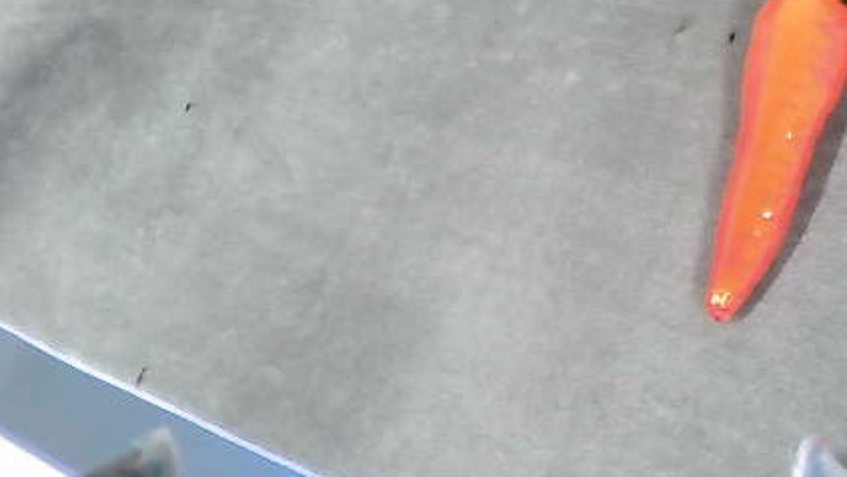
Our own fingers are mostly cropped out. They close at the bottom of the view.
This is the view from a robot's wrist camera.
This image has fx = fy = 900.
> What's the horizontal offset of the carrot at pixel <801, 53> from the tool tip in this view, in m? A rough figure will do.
Roughly 0.12 metres right.
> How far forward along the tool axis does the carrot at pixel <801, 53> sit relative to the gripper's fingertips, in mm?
It's 252 millimetres.
